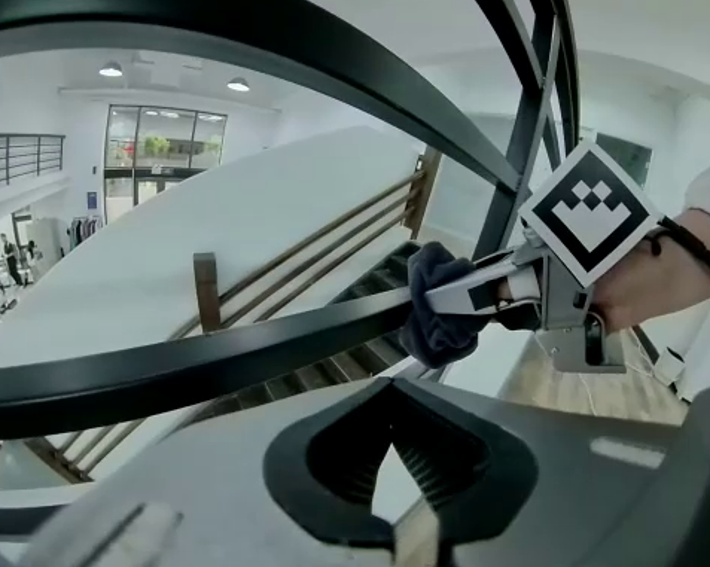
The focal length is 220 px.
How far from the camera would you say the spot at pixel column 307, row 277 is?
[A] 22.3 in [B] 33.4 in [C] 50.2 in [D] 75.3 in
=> D
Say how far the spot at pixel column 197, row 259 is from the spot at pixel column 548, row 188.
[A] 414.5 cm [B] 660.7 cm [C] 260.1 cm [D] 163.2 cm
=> D
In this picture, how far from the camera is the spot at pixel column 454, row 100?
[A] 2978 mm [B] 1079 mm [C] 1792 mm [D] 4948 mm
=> A
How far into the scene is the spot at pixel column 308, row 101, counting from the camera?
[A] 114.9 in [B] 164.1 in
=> B
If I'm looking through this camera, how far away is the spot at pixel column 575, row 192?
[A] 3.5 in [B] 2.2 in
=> A
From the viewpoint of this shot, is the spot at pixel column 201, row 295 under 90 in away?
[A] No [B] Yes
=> B
